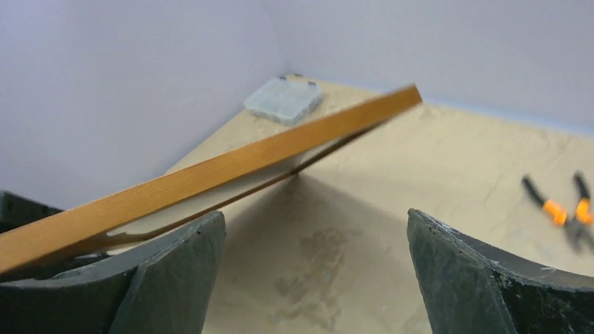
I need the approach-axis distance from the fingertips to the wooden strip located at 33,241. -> 9 mm forward.
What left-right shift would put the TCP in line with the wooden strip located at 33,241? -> 162 mm left, roughly.
